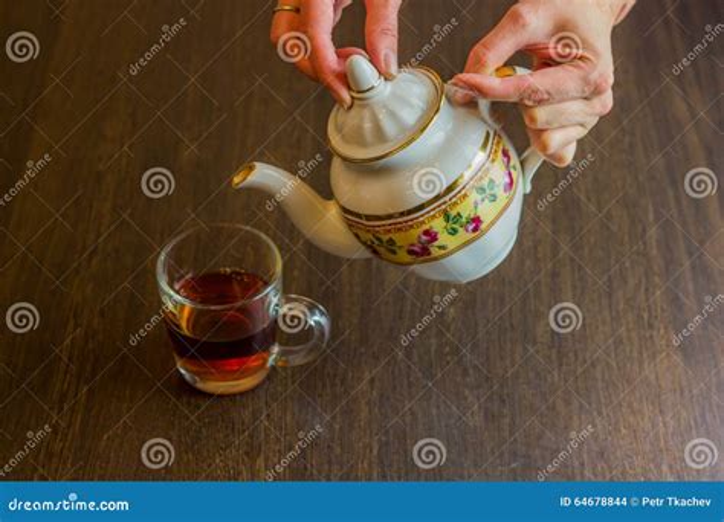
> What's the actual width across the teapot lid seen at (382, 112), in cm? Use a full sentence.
The span of the teapot lid seen at (382, 112) from edge to edge is 7.9 cm.
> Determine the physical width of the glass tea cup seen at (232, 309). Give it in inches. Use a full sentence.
The physical width of the glass tea cup seen at (232, 309) comes out to 3.7 in.
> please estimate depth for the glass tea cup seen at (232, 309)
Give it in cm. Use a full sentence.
The glass tea cup seen at (232, 309) is at a depth of 93.6 cm.
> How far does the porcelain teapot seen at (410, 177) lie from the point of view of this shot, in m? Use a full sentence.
In camera coordinates, the porcelain teapot seen at (410, 177) has a depth of 0.907 m.
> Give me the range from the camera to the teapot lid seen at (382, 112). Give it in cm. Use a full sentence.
The estimated depth of the teapot lid seen at (382, 112) from the camera is 89.3 cm.
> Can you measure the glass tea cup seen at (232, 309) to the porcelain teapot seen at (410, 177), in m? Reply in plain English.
Straight-line distance, the glass tea cup seen at (232, 309) to the porcelain teapot seen at (410, 177): 0.142 m.
